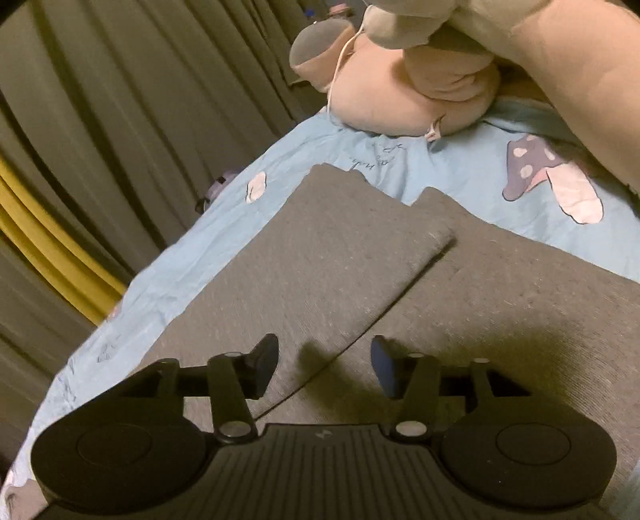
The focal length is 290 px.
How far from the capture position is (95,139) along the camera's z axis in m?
0.76

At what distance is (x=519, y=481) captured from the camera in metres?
0.03

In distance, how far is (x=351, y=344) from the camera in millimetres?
177

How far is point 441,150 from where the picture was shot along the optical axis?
27.0cm

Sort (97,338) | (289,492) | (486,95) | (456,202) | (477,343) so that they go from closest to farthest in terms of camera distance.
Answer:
(289,492), (477,343), (456,202), (486,95), (97,338)

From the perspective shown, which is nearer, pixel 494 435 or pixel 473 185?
pixel 494 435

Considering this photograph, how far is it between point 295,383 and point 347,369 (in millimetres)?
34

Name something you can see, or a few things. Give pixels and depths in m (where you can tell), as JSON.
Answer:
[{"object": "raised pant leg", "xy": [340, 256]}, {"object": "plush toy", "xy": [412, 88], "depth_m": 0.258}, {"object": "blue bedsheet", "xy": [460, 176], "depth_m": 0.238}]

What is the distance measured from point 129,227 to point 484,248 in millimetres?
1138

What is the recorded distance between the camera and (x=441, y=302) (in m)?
0.17

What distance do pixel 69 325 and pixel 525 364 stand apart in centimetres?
131.8

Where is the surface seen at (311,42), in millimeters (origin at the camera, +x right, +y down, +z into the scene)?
(-16, -316, 330)

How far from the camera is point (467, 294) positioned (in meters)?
0.16

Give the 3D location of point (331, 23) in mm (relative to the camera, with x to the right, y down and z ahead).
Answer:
(13, -350, 320)

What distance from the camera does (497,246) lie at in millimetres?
168

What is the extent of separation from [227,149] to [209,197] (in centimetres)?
20.6

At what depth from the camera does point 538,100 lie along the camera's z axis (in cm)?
19.4
